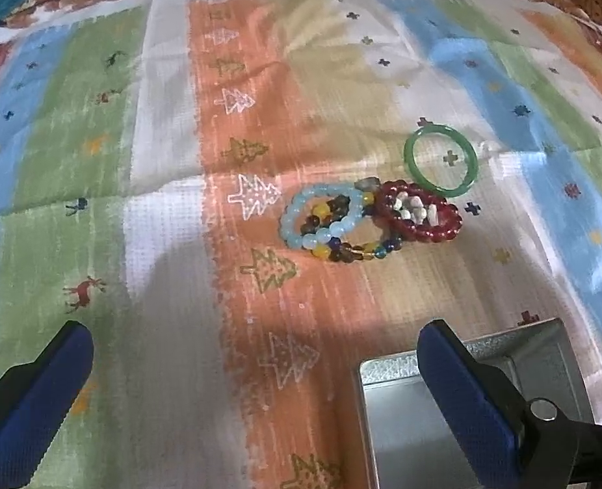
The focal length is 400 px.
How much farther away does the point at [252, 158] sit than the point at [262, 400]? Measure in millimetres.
Along the optical axis, the point at [252, 158] is offset behind the point at [262, 400] by 118 mm.
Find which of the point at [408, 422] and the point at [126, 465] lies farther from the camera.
Of the point at [408, 422] and the point at [126, 465], the one sitting further away is the point at [408, 422].
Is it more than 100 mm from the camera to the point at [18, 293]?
yes
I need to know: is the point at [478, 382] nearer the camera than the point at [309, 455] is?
yes
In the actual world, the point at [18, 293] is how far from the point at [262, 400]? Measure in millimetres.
The direct distance between the point at [18, 293] and the point at [262, 400] works out to 202 mm.
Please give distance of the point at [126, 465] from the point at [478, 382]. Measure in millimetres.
The straight-line distance between the point at [126, 465] and the point at [478, 382] is 212 mm.
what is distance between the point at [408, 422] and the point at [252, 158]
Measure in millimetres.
The estimated distance from the point at [252, 158] to the point at [408, 422] is 253 mm.
